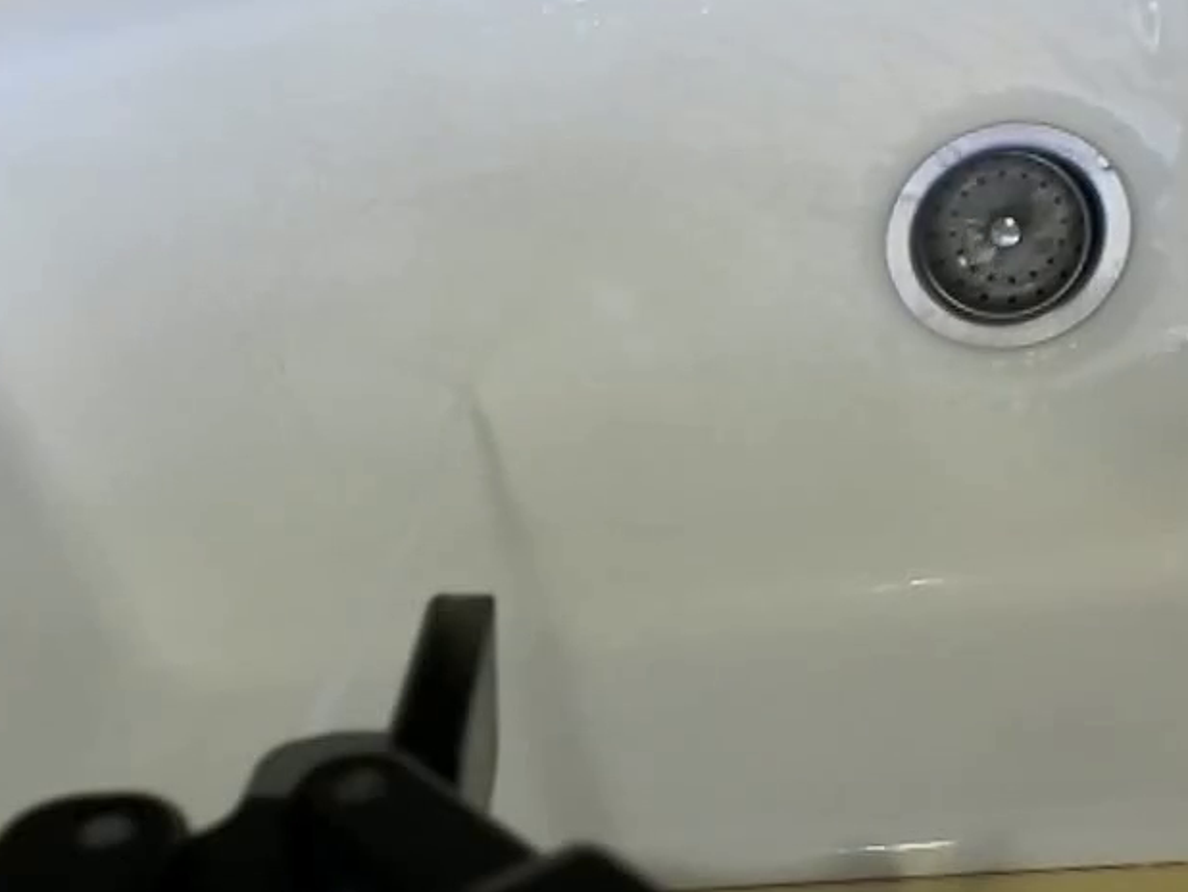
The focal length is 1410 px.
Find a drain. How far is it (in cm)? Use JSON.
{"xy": [1006, 243], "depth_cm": 65.7}
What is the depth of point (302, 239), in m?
0.709
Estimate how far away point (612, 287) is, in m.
0.699
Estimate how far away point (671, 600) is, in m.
0.791
